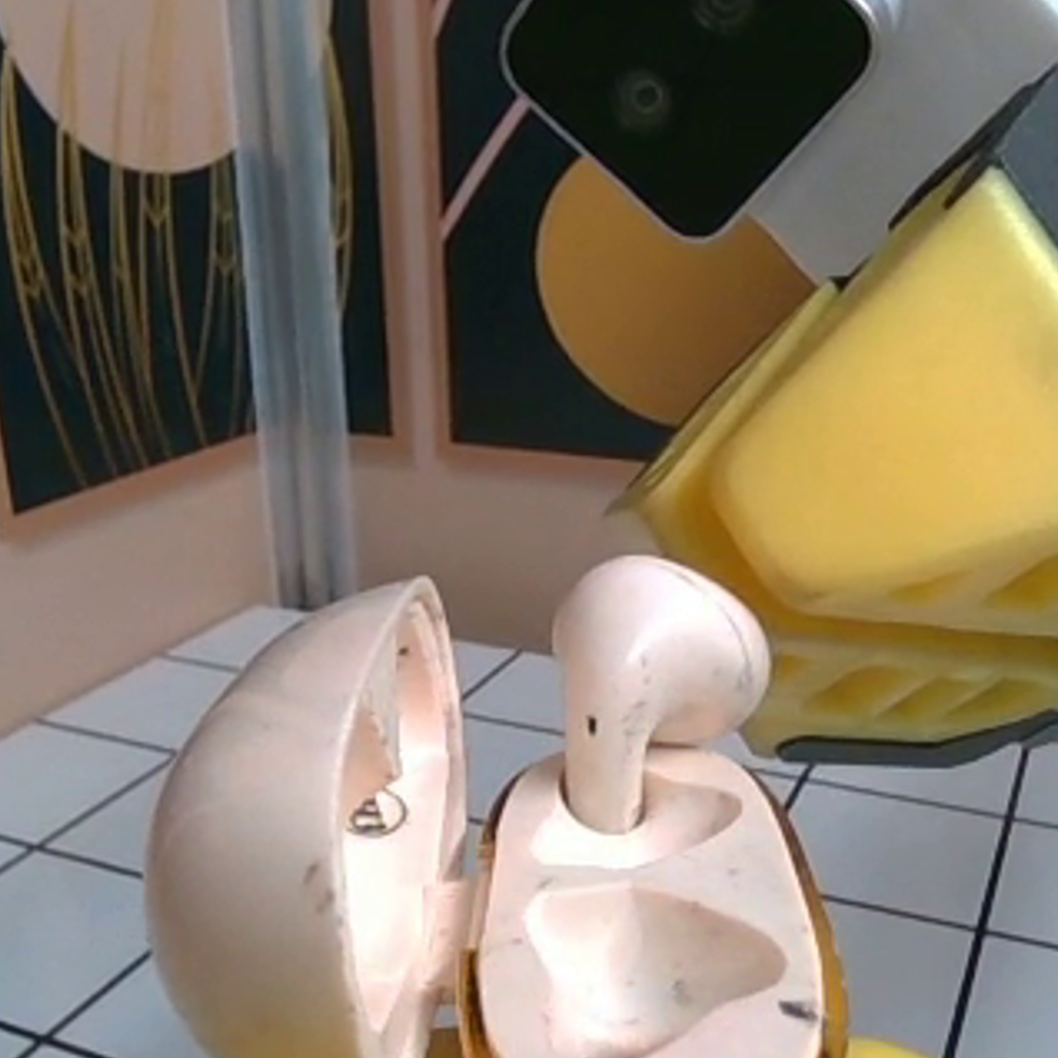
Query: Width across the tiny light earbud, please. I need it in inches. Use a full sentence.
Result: The estimated width of the tiny light earbud is 0.6 inches.
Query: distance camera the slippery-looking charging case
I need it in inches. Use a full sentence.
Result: Seen from the camera, the slippery-looking charging case lies at a depth of 3.1 inches.
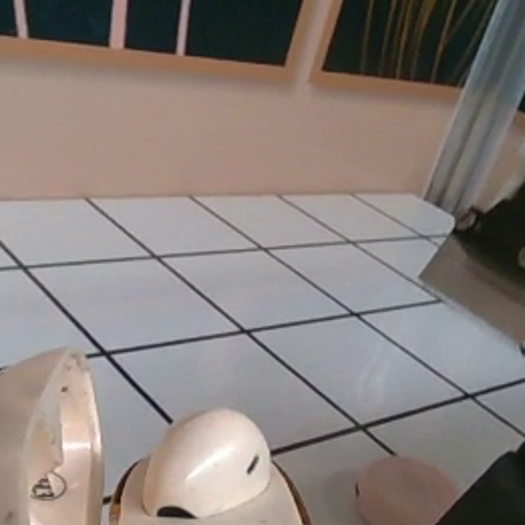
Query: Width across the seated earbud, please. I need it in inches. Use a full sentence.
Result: The estimated width of the seated earbud is 0.6 inches.
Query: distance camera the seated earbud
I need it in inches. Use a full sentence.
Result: Seen from the camera, the seated earbud lies at a depth of 3.5 inches.
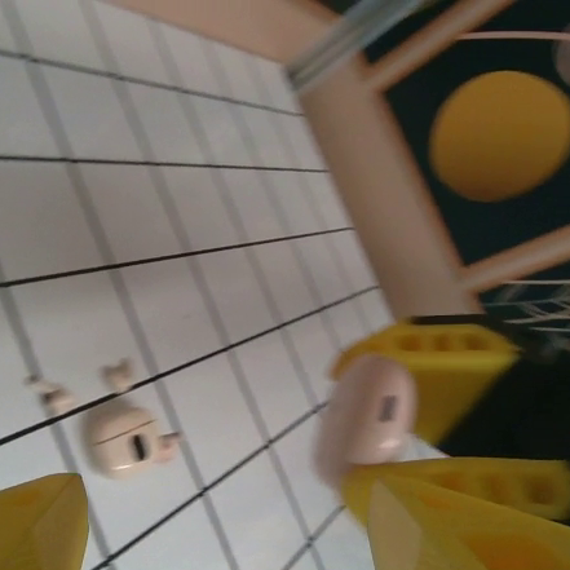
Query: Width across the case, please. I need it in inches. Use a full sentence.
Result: The estimated width of the case is 1.1 inches.
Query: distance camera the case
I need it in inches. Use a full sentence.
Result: Seen from the camera, the case lies at a depth of 6.3 inches.
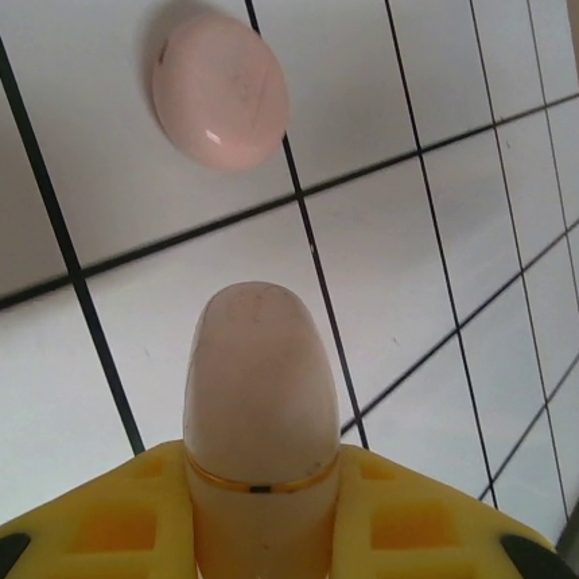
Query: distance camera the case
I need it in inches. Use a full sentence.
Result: Seen from the camera, the case lies at a depth of 6.4 inches.
